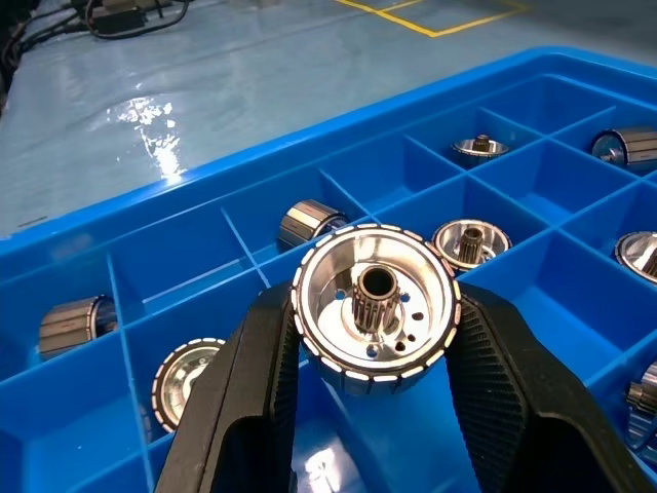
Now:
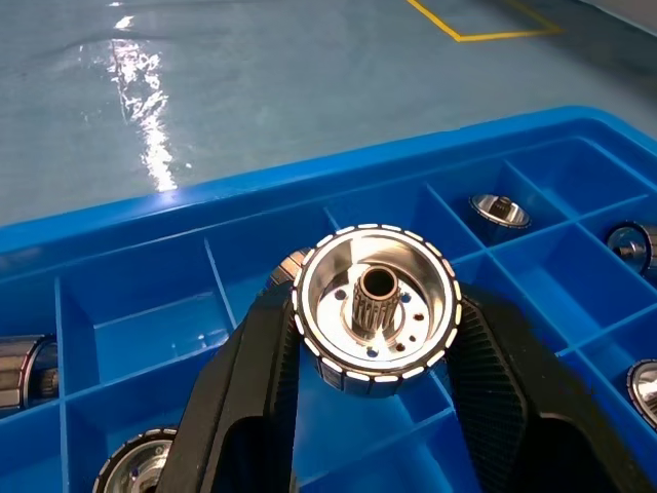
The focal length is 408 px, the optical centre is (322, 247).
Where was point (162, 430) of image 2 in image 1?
[202, 340]
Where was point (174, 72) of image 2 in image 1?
[186, 112]
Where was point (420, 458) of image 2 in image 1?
hidden
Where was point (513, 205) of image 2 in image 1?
[493, 142]
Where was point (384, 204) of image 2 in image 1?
[370, 157]
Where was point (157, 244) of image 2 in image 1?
[183, 215]
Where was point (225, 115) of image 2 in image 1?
[233, 135]
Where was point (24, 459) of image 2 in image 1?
[100, 396]
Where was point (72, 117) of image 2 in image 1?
[107, 161]
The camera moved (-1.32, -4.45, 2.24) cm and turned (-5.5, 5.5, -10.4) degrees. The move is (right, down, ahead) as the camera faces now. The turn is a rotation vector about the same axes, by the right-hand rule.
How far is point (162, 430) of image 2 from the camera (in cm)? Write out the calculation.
Same point in image 1: (202, 340)
Lens distortion: small
Without the rotation = (202, 340) rotated by (5.5, -5.5, 10.4) degrees = (149, 275)
Disparity in y = 275 - 430 = -155 px
Pixels from centre = 275 - 247 = 28 px
Depth = (focal length · move down - pixels from centre · move ahead) / disparity = (408 · (-4.45) - 28 · 2.24) / (-155) = (-1815.6 - 62.72) / (-155) = -1878.32 / (-155) = 12.1 cm
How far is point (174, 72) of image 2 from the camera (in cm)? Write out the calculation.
Same point in image 1: (186, 112)
Lens distortion: small
Without the rotation = (186, 112) rotated by (5.5, -5.5, 10.4) degrees = (167, 33)
Disparity in y = 33 - 72 = -39 px
Pixels from centre = 33 - 247 = -214 px
Depth = (focal length · move down - pixels from centre · move ahead) / disparity = (408 · (-4.45) - (-214) · 2.24) / (-39) = (-1815.6 - (-479.36)) / (-39) = -1336.24 / (-39) = 34.3 cm
